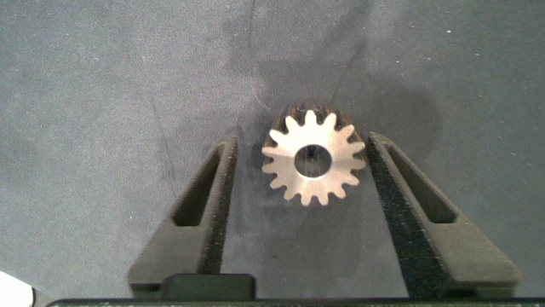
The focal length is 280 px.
Query: Of the spot at pixel (111, 156) and the spot at pixel (377, 24), which sits deeper in the scene?
Result: spot at pixel (111, 156)
Query: Could you check which is nearer to the camera, the gear located at (314, 165) or the spot at pixel (38, 163)?
Result: gear located at (314, 165)
Query: How far does the spot at pixel (201, 116) lie from the point of view of this shot? [millimetres] Number only.
Result: 134
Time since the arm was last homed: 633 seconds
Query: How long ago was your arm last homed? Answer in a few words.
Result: 633 seconds ago
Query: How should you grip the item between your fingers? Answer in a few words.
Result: Gently, from opposite sides
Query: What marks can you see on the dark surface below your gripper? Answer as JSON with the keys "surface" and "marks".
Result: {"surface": "dark grey", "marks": "thin scratches"}
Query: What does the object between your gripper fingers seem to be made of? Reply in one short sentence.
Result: It seems to be made of metal.
